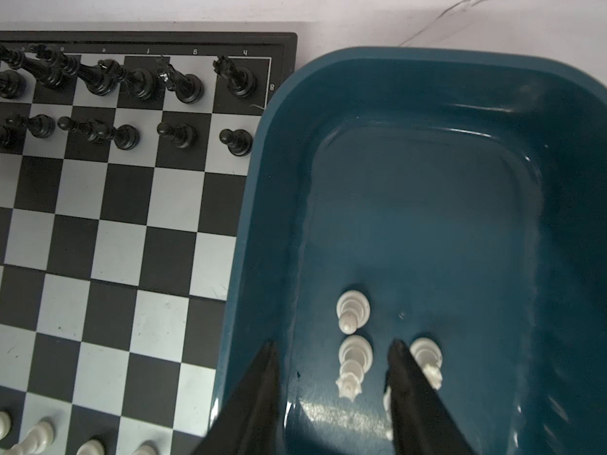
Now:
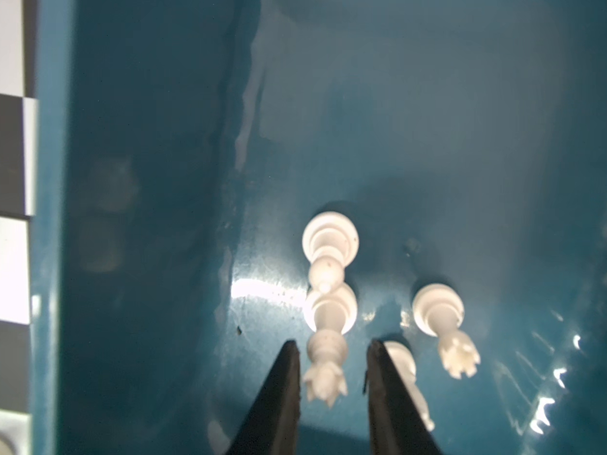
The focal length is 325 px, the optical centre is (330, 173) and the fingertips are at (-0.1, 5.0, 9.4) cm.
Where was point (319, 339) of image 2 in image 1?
[349, 366]
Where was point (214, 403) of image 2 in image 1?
[285, 444]
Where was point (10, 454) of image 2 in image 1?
out of view
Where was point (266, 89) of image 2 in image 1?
[314, 220]
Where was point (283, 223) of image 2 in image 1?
[324, 299]
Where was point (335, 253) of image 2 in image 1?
[355, 312]
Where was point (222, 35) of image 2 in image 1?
[293, 197]
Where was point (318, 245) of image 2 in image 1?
[345, 308]
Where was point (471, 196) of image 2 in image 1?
[436, 280]
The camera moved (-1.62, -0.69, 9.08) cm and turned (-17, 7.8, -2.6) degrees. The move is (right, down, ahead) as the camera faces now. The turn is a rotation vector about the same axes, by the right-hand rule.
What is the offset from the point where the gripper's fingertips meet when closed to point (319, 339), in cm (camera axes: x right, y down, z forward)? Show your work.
Match in image 1: (349, 366)
Lens distortion: small, but non-square pixels can throw off triangulation
Estimated depth ≈ 9.8 cm
Right of the camera ≈ -0.3 cm
Down from the camera ≈ 4.7 cm
From the fingertips = (right, down, depth) - fingertips = (-0.3, 4.7, 9.8) - (-0.1, 5.0, 9.4) = (-0.2, -0.3, 0.4) cm
Between the fingers? yes
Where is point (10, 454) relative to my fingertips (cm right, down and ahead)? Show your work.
Match in image 1: out of view, so can't triangulate
Estimated depth ≈ 12.1 cm
Right of the camera ≈ -11.9 cm
Down from the camera ≈ 9.9 cm
From the fingertips = (right, down, depth) - fingertips = (-11.9, 9.9, 12.1) - (-0.1, 5.0, 9.4) = (-11.8, 4.9, 2.7) cm
Between the fingers? no
